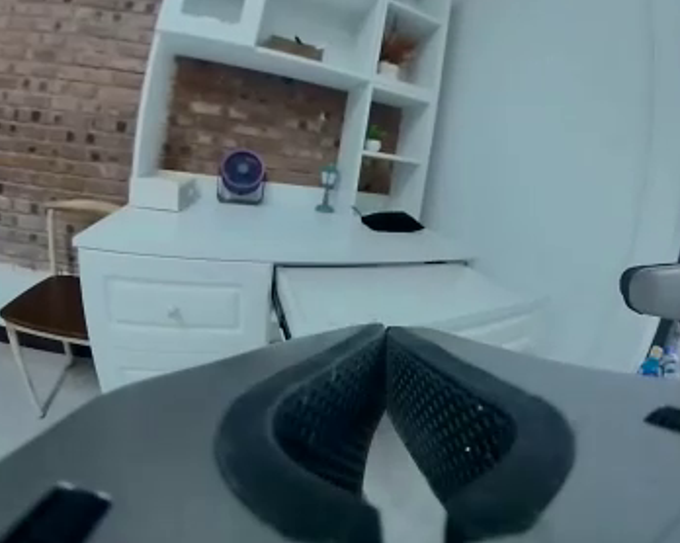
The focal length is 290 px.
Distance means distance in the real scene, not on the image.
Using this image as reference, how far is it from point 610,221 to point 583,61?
49.6cm

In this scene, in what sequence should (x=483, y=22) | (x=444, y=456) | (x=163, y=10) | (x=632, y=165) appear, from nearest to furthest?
(x=444, y=456) → (x=632, y=165) → (x=163, y=10) → (x=483, y=22)

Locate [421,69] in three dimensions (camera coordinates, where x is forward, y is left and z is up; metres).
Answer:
(1.002, -0.329, 0.833)

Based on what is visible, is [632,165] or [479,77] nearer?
[632,165]

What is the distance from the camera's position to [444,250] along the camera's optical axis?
85.8cm

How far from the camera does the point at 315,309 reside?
538 mm

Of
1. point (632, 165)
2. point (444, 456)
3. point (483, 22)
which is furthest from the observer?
point (483, 22)

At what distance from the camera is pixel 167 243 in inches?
22.91

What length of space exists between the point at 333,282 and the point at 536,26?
3.564ft

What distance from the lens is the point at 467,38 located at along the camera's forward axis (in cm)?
94.3

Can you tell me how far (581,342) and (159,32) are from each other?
151.0 centimetres

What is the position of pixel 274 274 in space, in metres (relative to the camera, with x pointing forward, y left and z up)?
(0.681, 0.147, -0.009)

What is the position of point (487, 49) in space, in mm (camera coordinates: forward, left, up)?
(863, -588, 866)

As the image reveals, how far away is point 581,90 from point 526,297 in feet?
2.10

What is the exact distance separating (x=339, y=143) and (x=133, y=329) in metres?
1.03

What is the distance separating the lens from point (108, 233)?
21.83 inches

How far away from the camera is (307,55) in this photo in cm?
82.6

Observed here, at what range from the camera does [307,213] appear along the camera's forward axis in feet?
3.43

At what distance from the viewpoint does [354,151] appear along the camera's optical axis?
0.99 meters

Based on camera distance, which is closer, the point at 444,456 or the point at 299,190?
the point at 444,456

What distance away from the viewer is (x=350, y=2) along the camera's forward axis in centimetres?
80.3

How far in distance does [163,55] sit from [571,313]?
4.832 feet

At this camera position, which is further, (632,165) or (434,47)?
(434,47)
